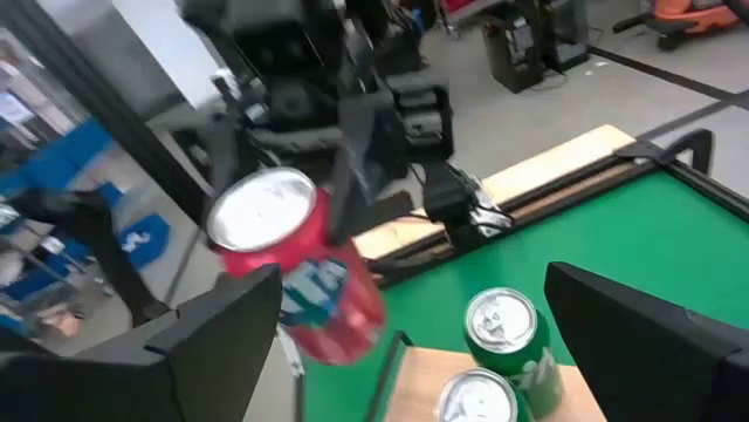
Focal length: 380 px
how far sideways is the green can near (508, 340) from the tool tip
Measure in inches. 3.4 to the right
Find how much the green can near (508, 340) is above or below the end effector axis, per the wrist camera. Measure in inches. 5.0 down
gripper has to go right for the red can near (269, 215)? no
